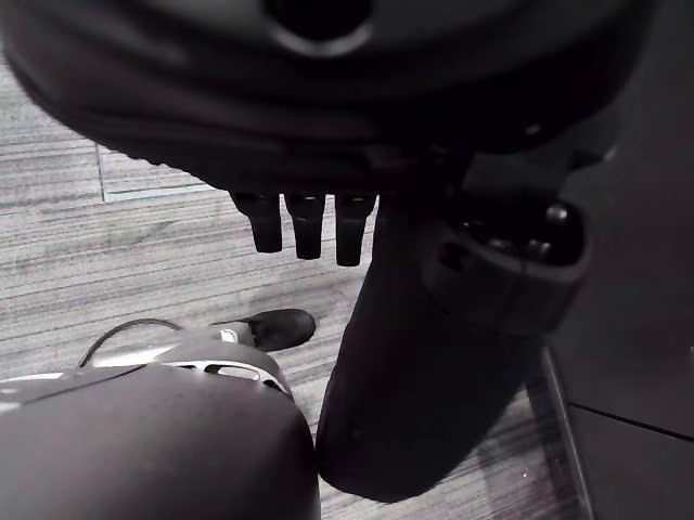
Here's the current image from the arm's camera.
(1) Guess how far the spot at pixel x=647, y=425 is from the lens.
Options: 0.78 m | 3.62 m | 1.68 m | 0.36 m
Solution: 0.36 m
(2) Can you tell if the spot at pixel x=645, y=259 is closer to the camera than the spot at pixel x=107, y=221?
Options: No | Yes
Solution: Yes
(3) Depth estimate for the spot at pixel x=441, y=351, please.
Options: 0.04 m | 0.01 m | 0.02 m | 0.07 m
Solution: 0.07 m
